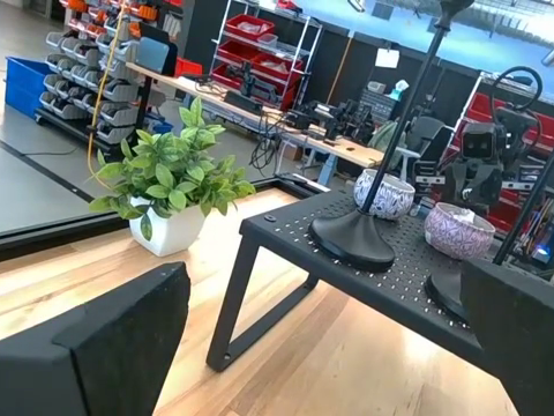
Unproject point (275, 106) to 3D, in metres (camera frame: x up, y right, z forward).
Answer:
(0.635, -0.008, 2.360)

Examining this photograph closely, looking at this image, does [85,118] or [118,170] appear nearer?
[118,170]

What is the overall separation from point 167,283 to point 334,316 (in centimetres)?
37.7

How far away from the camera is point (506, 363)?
8.5 centimetres

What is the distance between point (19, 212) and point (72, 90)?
1.264m

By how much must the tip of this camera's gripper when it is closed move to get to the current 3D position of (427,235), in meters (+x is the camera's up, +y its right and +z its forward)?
(-0.006, 0.131, 0.247)

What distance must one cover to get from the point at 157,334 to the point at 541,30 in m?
4.196

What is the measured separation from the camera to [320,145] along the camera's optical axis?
2.054 m

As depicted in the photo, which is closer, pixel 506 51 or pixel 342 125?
pixel 342 125

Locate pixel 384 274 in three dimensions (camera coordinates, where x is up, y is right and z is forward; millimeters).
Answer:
(-47, 77, 260)

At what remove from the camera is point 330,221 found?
28.3 cm

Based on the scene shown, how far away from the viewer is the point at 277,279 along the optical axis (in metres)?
0.472

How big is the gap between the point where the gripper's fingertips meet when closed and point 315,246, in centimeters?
15.7

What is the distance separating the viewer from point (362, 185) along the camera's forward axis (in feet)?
1.254

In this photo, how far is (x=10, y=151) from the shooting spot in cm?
228.9

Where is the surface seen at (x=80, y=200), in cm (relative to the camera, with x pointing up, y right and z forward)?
(4.0, -106.2, 206.5)

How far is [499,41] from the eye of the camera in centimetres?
332.7

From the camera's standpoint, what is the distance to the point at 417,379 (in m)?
0.377

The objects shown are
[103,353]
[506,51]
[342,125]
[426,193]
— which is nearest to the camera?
[103,353]

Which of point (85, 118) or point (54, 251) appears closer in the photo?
point (54, 251)

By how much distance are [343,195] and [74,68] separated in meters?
2.819

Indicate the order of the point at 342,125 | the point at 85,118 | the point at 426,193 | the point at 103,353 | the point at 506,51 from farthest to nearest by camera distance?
1. the point at 506,51
2. the point at 85,118
3. the point at 342,125
4. the point at 426,193
5. the point at 103,353

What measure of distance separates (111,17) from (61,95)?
2.146 feet

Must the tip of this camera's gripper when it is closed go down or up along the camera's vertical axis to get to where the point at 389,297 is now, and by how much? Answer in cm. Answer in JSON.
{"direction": "down", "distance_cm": 3.6}

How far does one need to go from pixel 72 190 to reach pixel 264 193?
1.760 meters

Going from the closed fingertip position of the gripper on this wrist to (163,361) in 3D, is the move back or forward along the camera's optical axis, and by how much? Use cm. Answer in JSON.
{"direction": "back", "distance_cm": 1.9}

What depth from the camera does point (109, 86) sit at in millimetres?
2498
